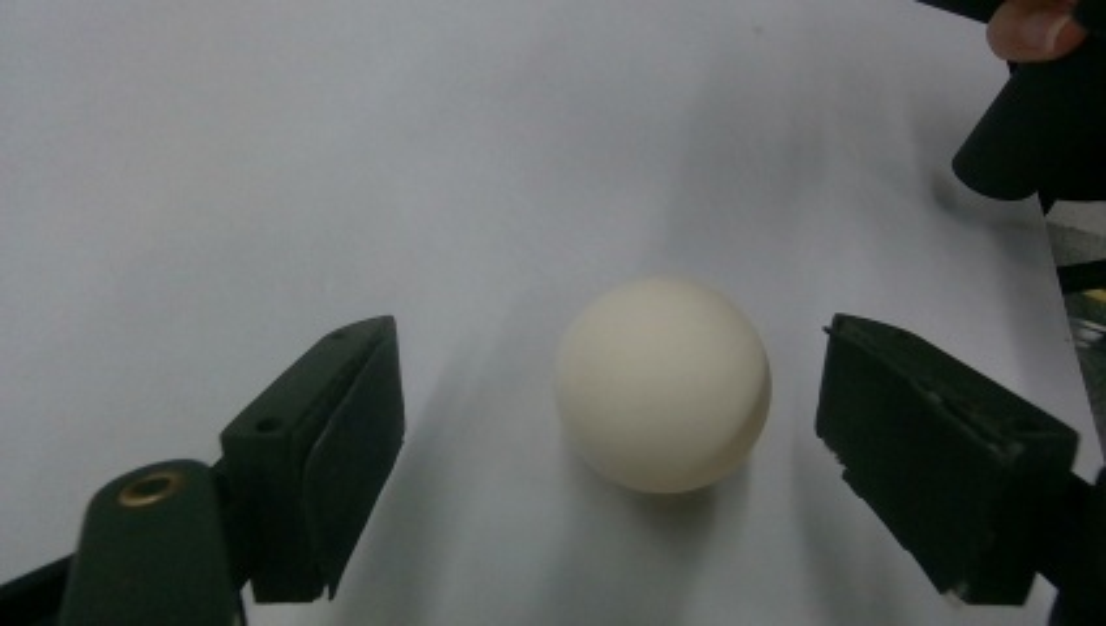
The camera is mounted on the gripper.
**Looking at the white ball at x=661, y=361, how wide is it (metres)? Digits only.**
0.037

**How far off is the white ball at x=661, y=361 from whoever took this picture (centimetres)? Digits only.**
9.2

